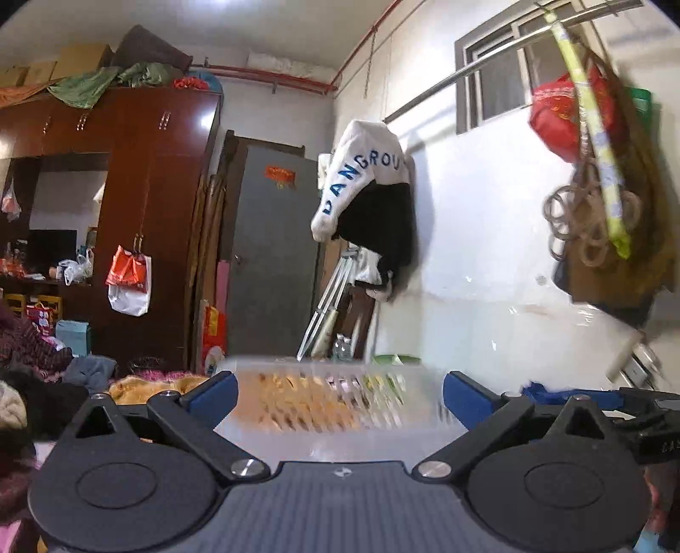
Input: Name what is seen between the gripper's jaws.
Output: A white slotted plastic basket
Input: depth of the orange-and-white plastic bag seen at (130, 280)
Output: That's 6.1 ft.
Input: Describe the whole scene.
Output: This is a cluttered, high-ceilinged room with white walls, a tall dark brown wardrobe on the left and a grey door at the back. Boxes and cloths are piled on top of the wardrobe, and clothes are heaped at the lower left. A black-and-white garment and several bags hang along the right wall, below a high window.
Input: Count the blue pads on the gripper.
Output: Two
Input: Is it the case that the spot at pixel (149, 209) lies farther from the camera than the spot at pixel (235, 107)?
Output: Nope.
